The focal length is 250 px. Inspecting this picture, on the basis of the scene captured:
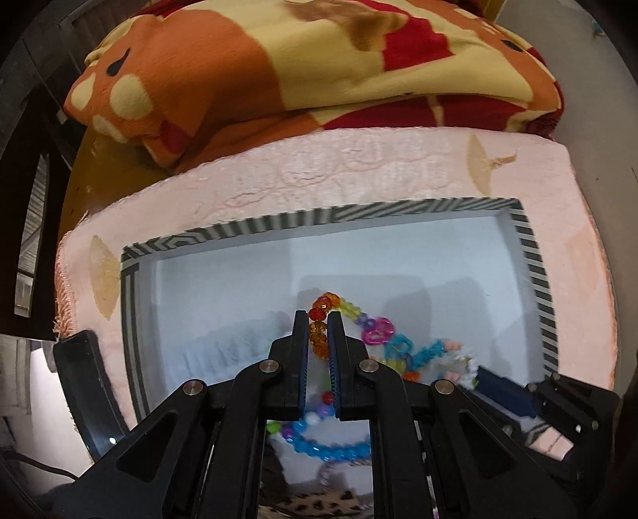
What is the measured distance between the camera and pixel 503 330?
0.17 meters

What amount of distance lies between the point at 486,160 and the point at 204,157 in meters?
0.28

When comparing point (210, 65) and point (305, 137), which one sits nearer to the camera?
point (210, 65)

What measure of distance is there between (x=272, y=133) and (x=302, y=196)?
59 mm

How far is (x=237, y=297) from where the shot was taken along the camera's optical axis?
0.16 m

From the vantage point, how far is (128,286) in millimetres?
129

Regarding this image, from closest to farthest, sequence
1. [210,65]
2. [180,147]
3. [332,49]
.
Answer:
[210,65]
[332,49]
[180,147]

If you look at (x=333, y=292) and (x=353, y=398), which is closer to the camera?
(x=353, y=398)

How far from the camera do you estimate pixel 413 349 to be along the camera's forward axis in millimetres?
157

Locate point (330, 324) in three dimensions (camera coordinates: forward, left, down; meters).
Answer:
(0.108, -0.007, 0.028)

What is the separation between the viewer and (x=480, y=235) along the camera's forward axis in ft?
0.62

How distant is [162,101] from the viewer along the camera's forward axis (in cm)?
10.7

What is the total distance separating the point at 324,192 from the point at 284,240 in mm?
46

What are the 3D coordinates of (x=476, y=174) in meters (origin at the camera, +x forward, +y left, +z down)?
(0.205, -0.167, -0.090)

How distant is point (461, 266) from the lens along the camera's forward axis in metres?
0.18

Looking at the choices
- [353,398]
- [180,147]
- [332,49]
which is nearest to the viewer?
[353,398]

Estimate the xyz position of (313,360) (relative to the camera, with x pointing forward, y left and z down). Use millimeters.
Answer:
(148, 2, 63)

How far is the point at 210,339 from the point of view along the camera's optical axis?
0.404 feet

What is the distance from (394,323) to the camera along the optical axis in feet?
0.53

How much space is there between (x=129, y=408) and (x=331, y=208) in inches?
8.66

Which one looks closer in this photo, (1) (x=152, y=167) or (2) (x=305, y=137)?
(2) (x=305, y=137)

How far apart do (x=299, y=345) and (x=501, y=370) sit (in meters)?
0.19

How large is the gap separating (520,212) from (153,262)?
1.027 ft
